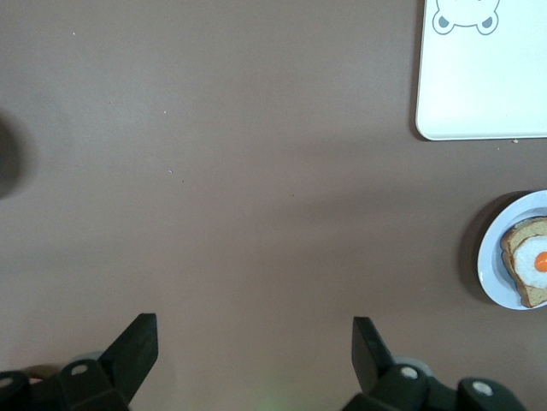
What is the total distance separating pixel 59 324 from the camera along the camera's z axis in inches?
20.86

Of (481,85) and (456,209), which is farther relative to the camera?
(456,209)

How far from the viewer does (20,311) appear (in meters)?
0.517

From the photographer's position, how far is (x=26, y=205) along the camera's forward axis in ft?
1.577

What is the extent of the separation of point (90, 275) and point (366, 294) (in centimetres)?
45.9

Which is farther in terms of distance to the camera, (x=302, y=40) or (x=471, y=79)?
(x=471, y=79)

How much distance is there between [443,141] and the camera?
1.750 feet

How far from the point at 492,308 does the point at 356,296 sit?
0.275 metres

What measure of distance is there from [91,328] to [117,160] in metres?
0.281

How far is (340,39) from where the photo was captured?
0.478 metres

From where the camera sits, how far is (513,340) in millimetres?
650

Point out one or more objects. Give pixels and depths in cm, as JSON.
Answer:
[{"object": "plate", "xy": [496, 271], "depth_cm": 58.2}]

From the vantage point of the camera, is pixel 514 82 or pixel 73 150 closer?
pixel 73 150

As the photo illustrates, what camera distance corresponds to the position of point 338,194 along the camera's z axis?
53.4cm

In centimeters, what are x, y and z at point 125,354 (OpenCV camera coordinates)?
(-5.5, 5.3, 12.0)

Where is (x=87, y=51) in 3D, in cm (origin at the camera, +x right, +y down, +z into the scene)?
(-25.5, -21.2, 44.3)

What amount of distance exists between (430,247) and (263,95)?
38.3 cm

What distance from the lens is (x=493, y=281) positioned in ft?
1.884
